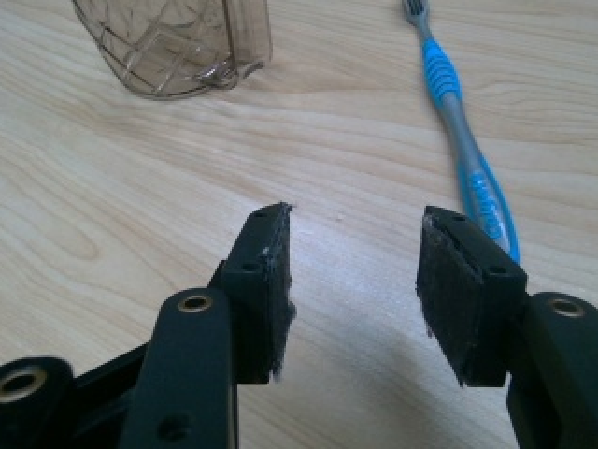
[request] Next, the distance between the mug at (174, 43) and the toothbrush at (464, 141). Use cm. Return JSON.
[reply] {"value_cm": 12.8}
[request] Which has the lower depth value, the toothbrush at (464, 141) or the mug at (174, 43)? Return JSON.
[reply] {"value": "toothbrush"}
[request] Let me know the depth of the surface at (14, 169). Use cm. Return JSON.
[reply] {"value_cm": 18.6}
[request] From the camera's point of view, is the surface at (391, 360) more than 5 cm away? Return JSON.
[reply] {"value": true}
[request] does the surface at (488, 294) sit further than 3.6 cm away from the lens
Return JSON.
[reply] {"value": true}
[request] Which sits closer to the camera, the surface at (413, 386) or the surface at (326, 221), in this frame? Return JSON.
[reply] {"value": "surface at (413, 386)"}
